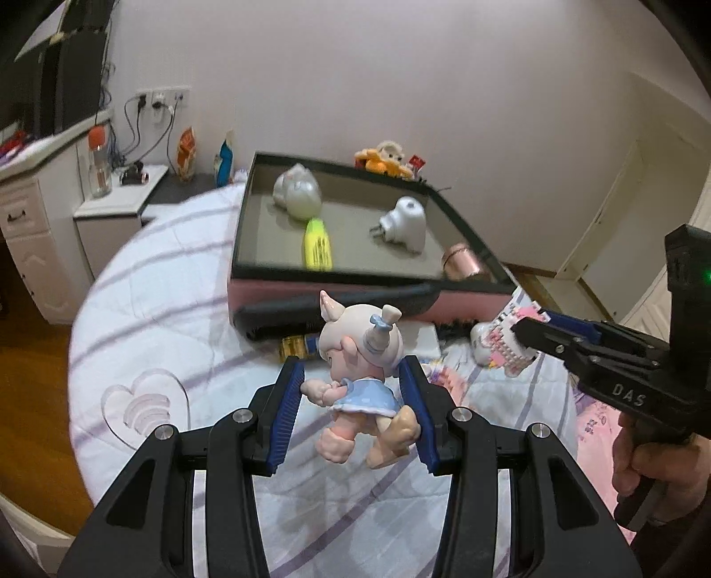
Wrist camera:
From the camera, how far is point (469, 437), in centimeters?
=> 6.4
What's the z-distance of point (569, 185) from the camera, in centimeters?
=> 156.1
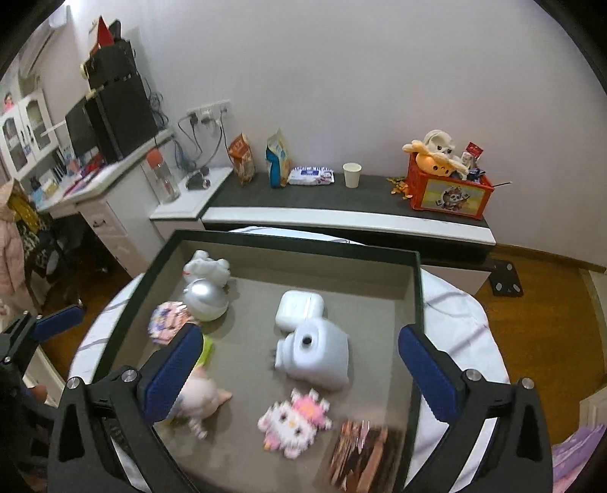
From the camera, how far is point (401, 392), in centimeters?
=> 15.2
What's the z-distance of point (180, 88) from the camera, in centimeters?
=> 76.7
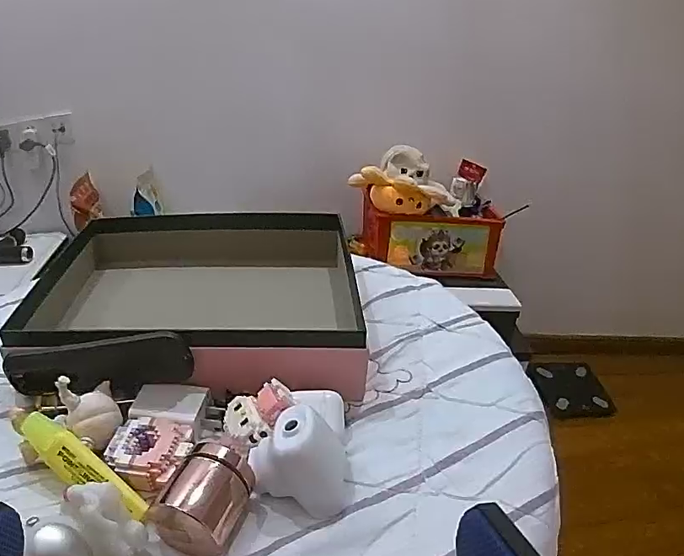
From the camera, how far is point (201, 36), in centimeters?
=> 116.6
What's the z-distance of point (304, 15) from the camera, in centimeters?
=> 118.0
